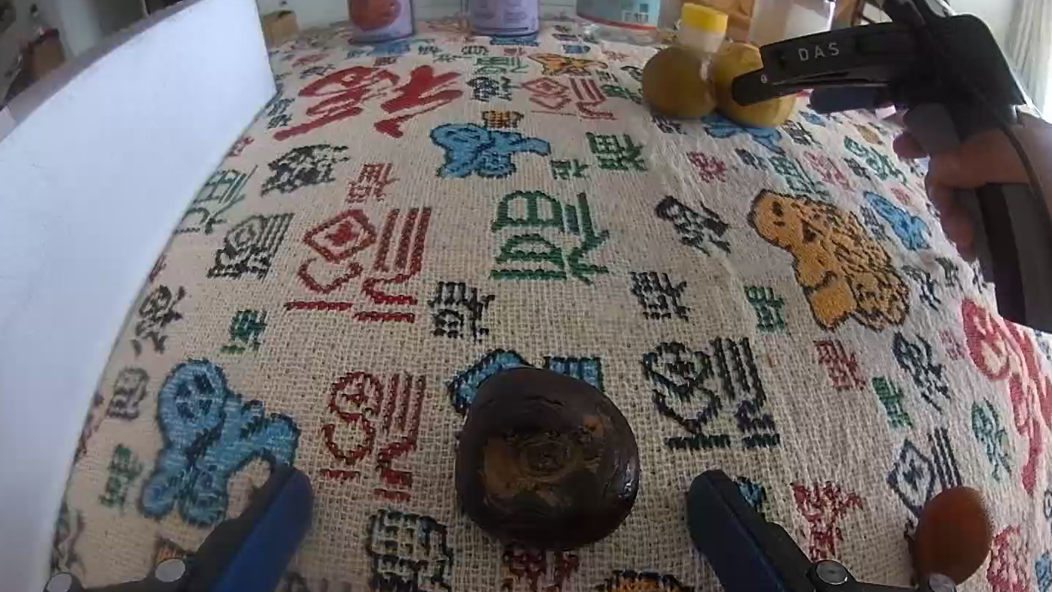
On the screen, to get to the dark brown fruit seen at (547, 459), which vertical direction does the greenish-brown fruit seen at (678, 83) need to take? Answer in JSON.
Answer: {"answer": "down"}
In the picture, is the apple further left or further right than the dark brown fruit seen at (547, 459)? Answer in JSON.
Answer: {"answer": "right"}
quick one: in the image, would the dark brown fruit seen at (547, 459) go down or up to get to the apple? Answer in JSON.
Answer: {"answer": "up"}
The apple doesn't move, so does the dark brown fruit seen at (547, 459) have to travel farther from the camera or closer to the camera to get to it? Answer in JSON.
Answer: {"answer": "farther"}
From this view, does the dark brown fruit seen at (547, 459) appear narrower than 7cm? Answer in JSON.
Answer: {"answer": true}
